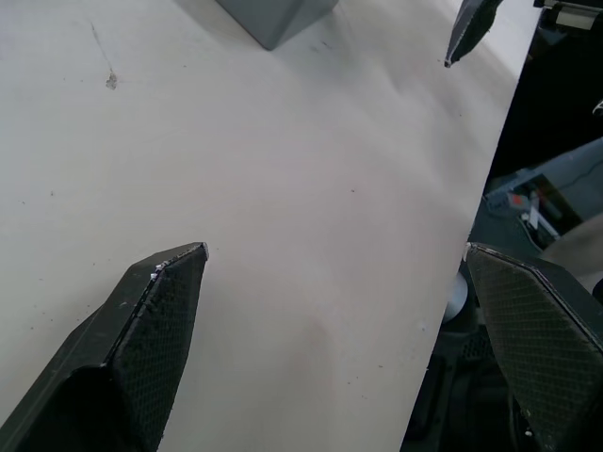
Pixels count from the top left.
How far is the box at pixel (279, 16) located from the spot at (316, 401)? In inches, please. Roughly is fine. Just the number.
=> 6
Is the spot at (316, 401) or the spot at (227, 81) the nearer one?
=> spot at (316, 401)
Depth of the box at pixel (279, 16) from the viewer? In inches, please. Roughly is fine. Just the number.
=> 6
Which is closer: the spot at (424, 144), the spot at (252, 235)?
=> spot at (252, 235)
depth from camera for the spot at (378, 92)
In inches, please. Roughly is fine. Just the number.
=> 9
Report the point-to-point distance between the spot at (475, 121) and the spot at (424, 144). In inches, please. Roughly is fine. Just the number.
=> 3
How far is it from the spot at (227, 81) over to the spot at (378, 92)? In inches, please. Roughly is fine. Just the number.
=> 4
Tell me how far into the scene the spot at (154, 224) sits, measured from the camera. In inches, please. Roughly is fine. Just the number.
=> 5
